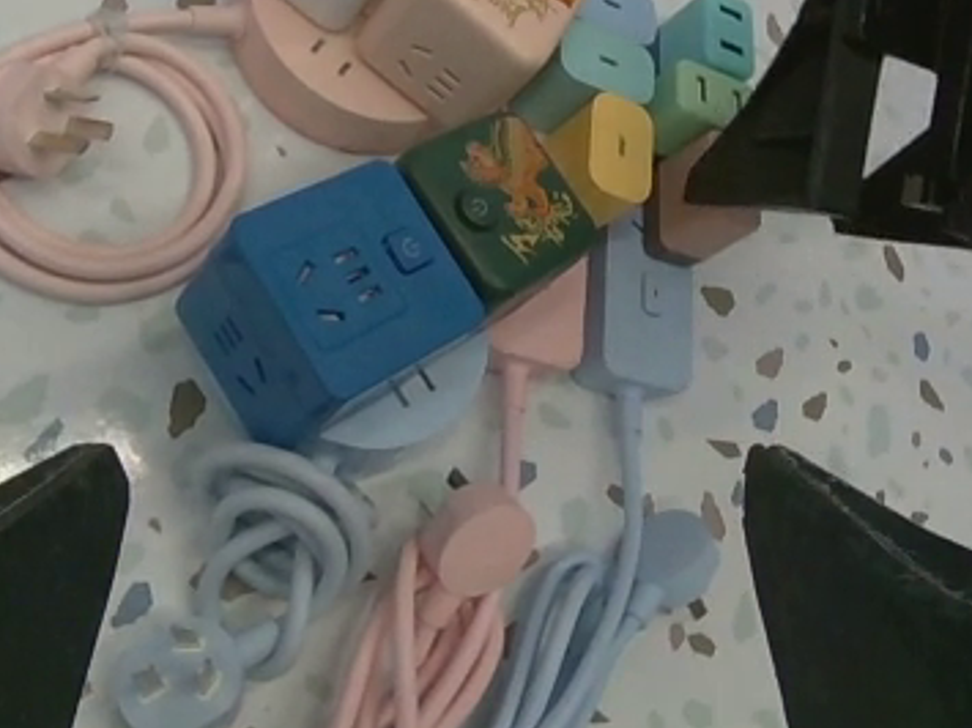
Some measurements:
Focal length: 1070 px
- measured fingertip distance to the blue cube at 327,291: 15.0 cm
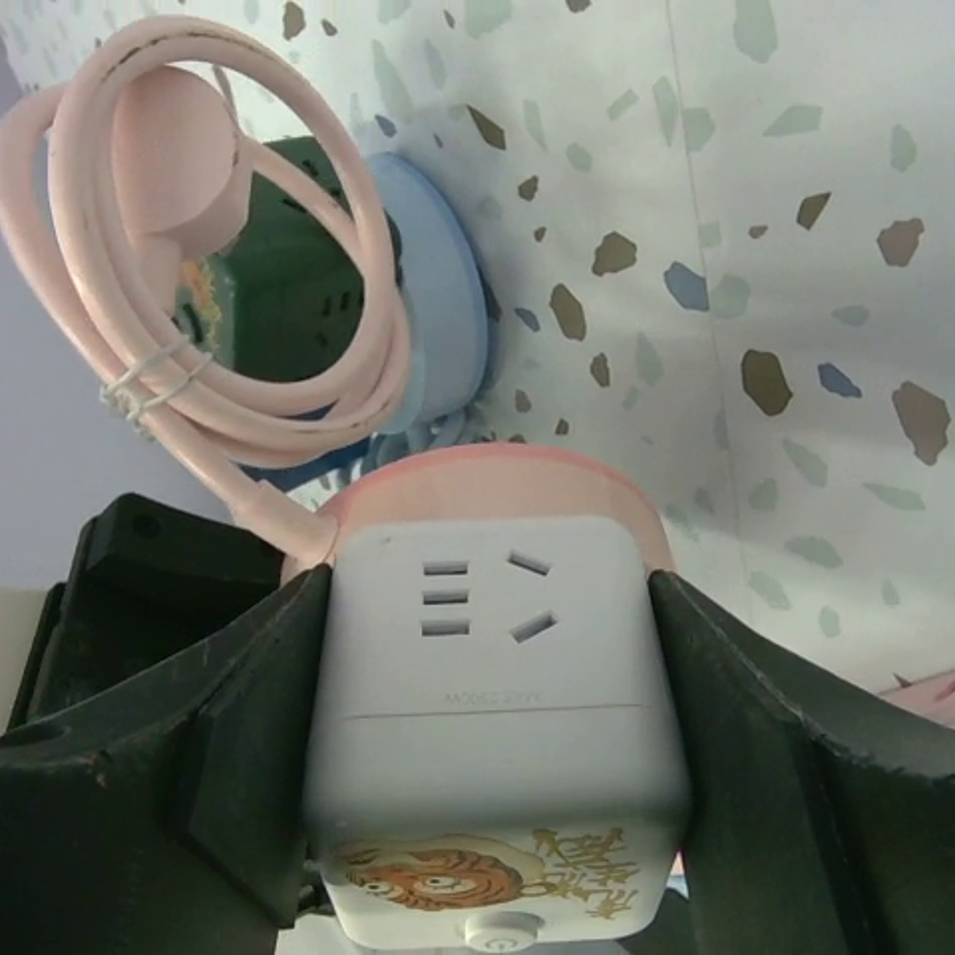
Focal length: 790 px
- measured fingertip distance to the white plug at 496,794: 4.5 cm
